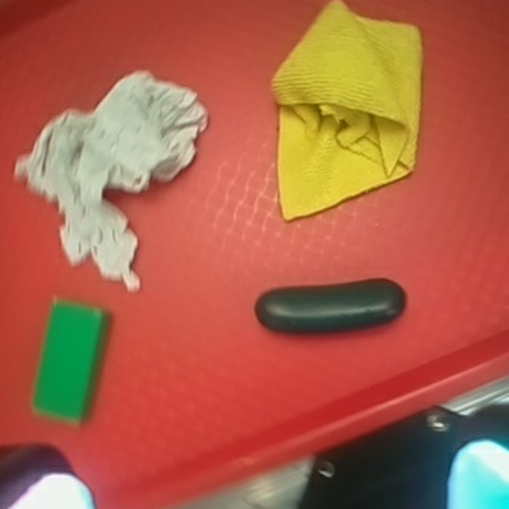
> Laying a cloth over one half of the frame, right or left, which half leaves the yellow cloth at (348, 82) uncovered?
Left
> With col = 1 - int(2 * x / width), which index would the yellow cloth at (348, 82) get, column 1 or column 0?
Column 0
